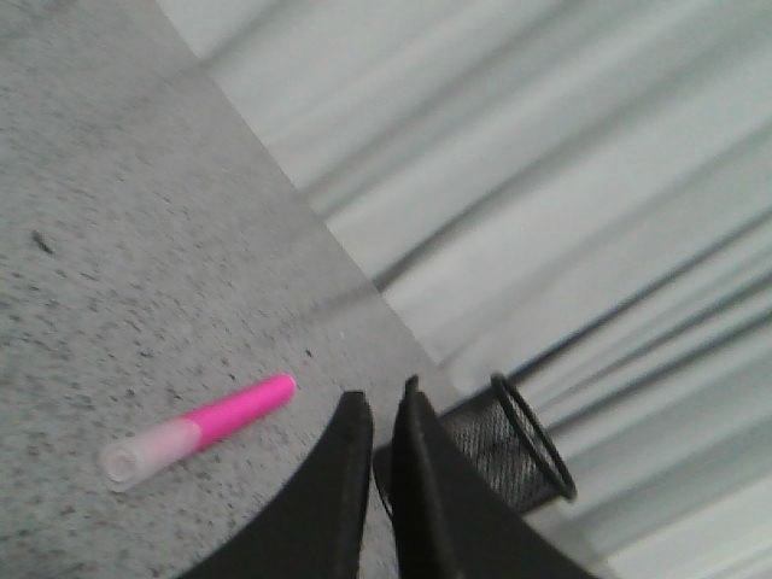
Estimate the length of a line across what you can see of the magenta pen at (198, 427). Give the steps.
Real span ≈ 1.6 cm
Endpoints: (190, 411), (207, 446)
Span in the image = √((207 - 190)² + (446 - 411)²) = 39 px
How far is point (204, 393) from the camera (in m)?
0.28
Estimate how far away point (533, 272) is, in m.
0.68
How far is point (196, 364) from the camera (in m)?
0.28
